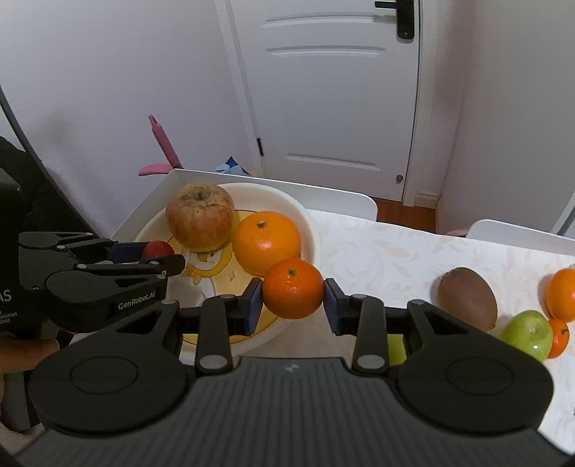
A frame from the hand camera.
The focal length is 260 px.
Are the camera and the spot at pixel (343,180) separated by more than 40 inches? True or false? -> true
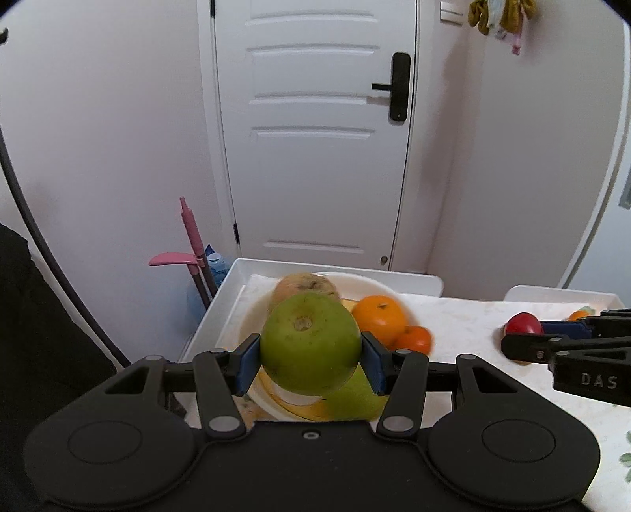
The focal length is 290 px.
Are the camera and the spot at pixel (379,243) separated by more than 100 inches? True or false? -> false
